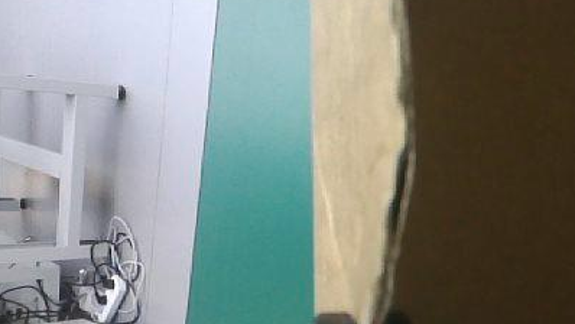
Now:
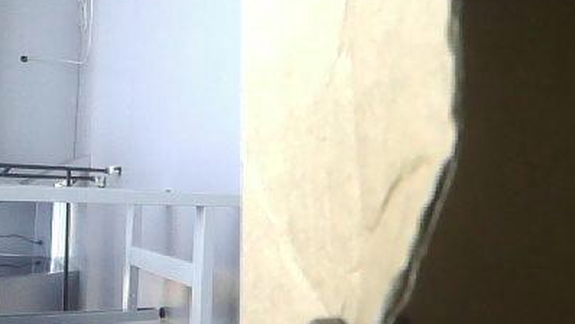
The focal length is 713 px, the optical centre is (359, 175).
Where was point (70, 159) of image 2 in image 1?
out of view
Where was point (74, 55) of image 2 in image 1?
out of view
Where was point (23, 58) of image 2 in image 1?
out of view
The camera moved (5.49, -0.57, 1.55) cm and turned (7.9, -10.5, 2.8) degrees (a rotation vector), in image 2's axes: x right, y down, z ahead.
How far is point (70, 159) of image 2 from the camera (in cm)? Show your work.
Match in image 1: out of view, so can't triangulate
Depth by eye ≈ 414.7 cm
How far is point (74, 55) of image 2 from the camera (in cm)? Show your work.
Match in image 1: out of view, so can't triangulate
Depth by eye ≈ 419.0 cm
